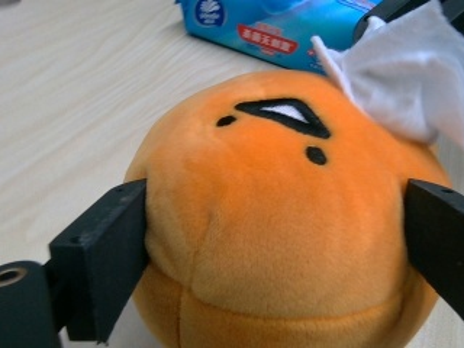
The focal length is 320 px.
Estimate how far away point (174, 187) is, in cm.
8.0
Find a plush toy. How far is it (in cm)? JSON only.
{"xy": [276, 170], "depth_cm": 7.7}
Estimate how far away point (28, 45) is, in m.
0.285
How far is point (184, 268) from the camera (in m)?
0.076
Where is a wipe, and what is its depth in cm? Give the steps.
Location: (411, 71)
Endpoints: (374, 118), (460, 34)
Apparent size = sqrt((460 - 374)^2 + (118 - 34)^2) = 120 px
Real size: about 3.6 cm
Depth = focal length * real size / apparent size = 320 * 3.6 / 120 = 9.6 cm
